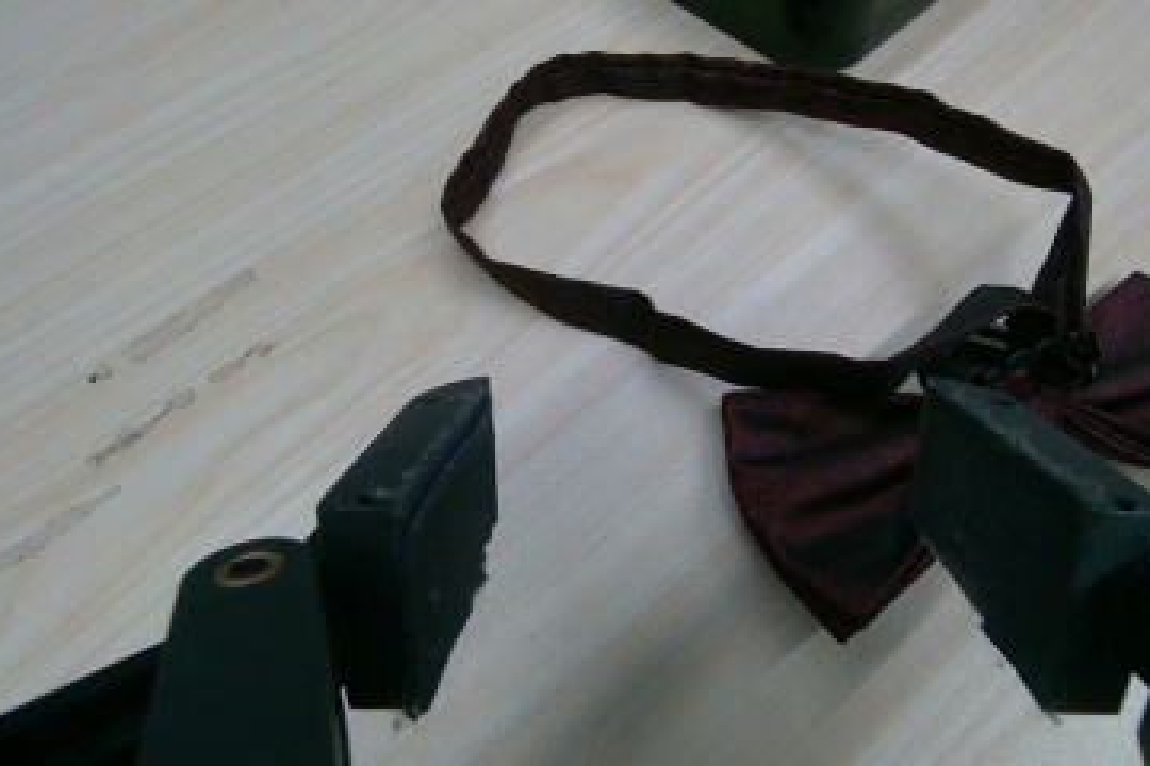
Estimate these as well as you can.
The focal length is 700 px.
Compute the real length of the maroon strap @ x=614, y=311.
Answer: It comes to about 6.2 inches.
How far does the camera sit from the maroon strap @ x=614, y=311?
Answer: Close to 6.8 inches.
